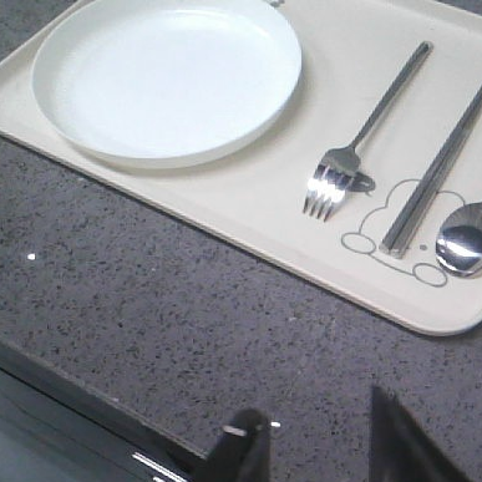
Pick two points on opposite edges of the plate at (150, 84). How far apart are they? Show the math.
Real size ≈ 18.1 cm
Edge pixels: (31, 84), (295, 84)
Apparent size = 295 − 31 = 264 px
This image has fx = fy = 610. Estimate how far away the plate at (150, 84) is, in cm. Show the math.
Depth = focal length × real size ÷ apparent size = 610 × 18.1 ÷ 264 = 41.8 cm
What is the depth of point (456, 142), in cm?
41.2
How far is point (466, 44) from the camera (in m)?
0.47
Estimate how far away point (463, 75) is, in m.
0.45
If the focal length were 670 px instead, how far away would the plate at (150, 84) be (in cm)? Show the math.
Depth = focal length × real size ÷ apparent size = 670 × 18.1 ÷ 264 = 45.9 cm
